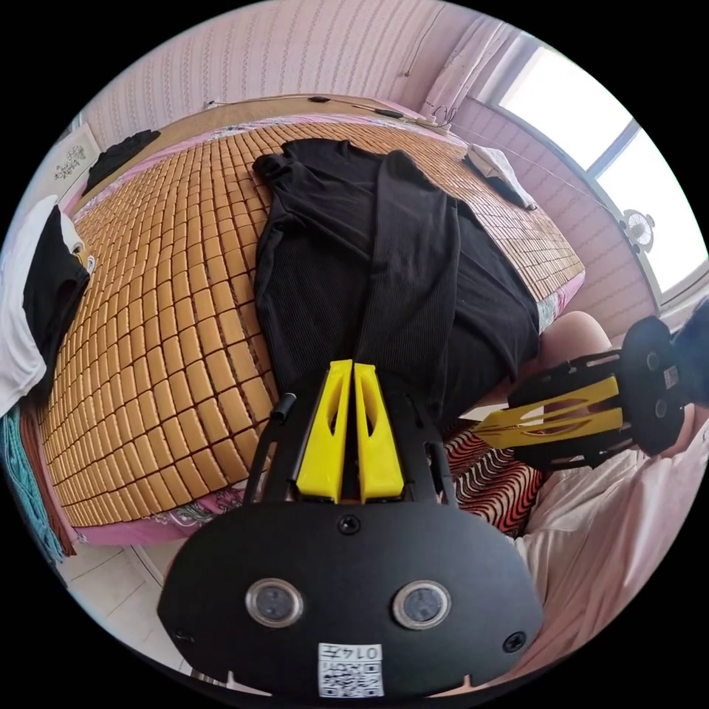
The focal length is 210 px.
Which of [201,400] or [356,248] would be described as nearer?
[201,400]

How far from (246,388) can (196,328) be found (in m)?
0.10

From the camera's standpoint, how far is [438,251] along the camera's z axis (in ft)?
0.93

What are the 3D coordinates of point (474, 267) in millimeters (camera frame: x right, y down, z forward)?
(195, -158, 298)

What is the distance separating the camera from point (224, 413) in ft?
0.57

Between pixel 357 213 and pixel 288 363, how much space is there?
0.838ft

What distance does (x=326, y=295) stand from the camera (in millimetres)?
225

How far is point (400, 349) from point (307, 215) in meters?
0.22

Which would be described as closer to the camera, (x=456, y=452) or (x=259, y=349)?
(x=259, y=349)

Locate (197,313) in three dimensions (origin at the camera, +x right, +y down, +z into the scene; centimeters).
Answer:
(-18.5, -5.5, 19.2)

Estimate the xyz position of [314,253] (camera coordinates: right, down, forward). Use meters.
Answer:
(-0.055, -0.134, 0.235)

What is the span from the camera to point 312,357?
20.4cm

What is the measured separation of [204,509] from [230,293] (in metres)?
0.25

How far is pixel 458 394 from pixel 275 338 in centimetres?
23.0

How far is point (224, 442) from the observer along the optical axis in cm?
16.8

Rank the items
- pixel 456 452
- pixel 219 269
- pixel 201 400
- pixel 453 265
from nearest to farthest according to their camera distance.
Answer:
pixel 201 400 < pixel 219 269 < pixel 453 265 < pixel 456 452

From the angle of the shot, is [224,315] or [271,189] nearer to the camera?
[224,315]

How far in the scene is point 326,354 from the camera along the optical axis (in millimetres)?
206

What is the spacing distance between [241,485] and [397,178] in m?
0.59

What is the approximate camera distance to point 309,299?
0.722 ft

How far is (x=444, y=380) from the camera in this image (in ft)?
0.74

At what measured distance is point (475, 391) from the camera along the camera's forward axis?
0.27 meters

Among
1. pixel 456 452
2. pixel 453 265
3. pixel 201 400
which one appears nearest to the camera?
pixel 201 400
